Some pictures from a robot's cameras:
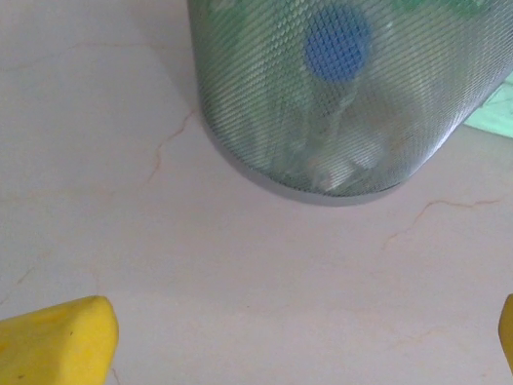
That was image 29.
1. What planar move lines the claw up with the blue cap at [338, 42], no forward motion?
0.014m right and 0.051m up should do it.
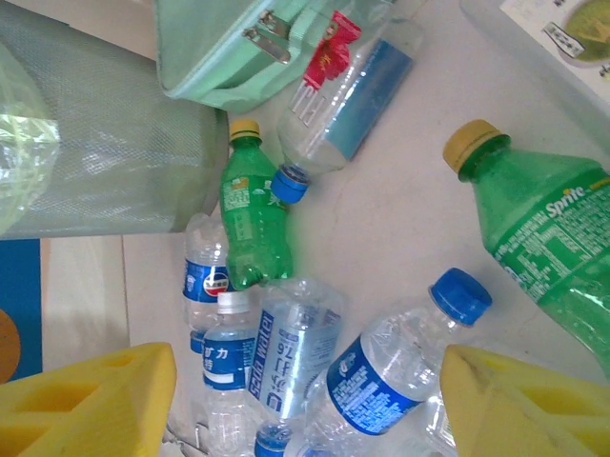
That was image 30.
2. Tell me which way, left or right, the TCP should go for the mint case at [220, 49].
Easy: left.
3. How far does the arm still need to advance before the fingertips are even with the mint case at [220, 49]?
I'd say 0.264m.
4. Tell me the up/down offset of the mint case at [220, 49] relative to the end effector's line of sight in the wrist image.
About 0.067m up.
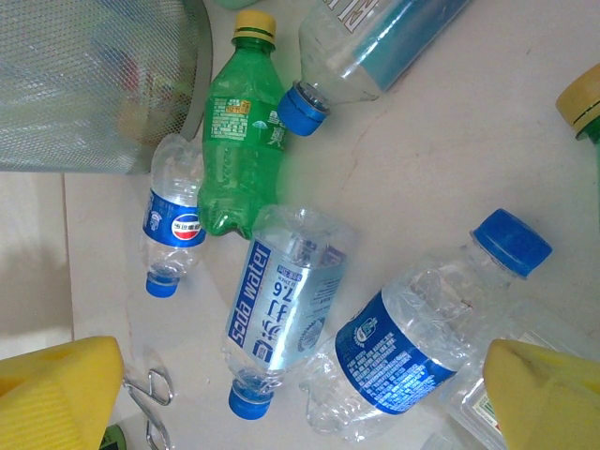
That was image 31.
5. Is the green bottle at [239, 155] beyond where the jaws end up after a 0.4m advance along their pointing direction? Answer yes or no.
no
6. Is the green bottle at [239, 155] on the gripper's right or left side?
Easy: left.
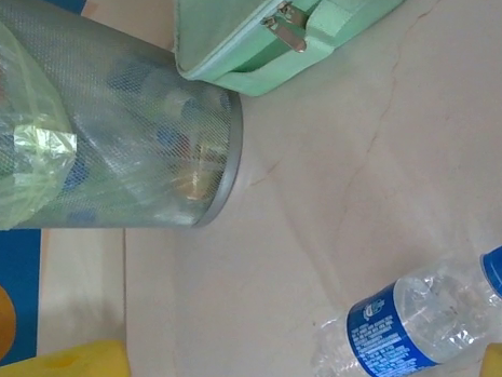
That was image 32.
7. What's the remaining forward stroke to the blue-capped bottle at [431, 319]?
Roughly 0.115m ahead of the tips.
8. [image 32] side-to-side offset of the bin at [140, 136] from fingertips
Estimate: 0.158m left.
